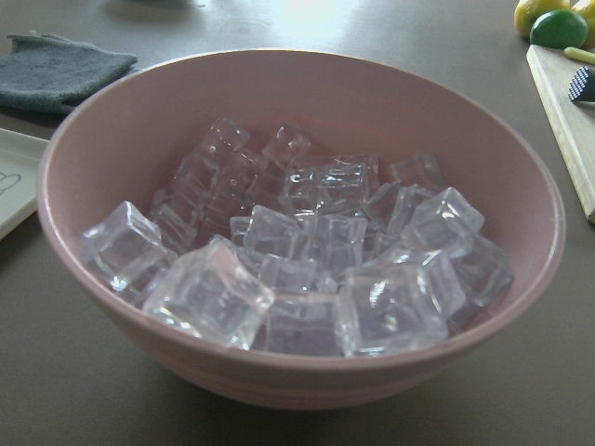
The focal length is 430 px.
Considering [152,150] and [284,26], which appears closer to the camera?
[152,150]

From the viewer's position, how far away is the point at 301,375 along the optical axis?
0.113 m

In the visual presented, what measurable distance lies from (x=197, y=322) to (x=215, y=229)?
98mm

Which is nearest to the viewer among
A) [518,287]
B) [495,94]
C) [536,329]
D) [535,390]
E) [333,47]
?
[518,287]

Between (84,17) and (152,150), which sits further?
(84,17)

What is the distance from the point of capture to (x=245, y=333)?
0.463 ft

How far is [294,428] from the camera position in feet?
0.616

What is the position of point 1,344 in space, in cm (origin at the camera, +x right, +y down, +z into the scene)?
(-14.1, 5.7, 20.5)

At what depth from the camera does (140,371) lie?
0.201 meters

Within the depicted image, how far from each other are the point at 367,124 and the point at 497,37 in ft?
1.460

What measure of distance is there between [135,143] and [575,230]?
29.1 cm

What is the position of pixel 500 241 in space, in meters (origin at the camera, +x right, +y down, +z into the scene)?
(0.092, 0.007, 0.195)

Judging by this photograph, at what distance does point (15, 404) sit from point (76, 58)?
0.344m

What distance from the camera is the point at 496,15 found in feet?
2.186

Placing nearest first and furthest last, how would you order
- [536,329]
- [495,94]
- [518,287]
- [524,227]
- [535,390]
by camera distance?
[518,287], [524,227], [535,390], [536,329], [495,94]

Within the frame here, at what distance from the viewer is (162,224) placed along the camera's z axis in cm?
21.7

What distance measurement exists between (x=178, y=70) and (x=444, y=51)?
41.5 cm

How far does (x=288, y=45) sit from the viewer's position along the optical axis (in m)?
0.510

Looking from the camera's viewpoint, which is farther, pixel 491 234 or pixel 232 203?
pixel 232 203

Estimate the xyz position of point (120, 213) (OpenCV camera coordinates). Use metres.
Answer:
(-0.067, -0.005, 0.163)

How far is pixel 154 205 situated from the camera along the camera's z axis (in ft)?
0.738

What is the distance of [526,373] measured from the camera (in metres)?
0.217

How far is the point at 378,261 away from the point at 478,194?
7.8cm
